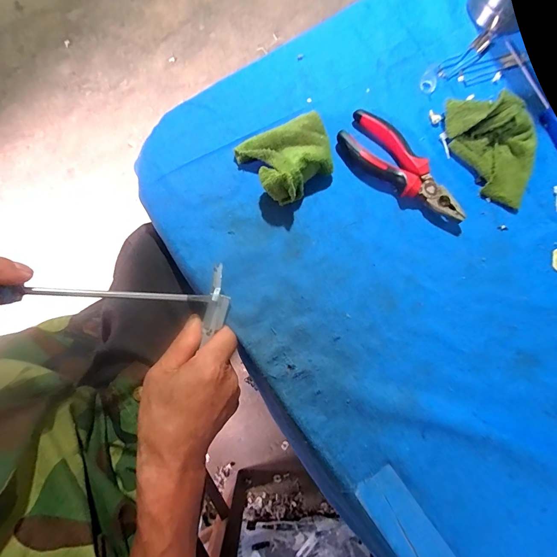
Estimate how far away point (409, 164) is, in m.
0.356
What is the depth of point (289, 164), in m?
0.333
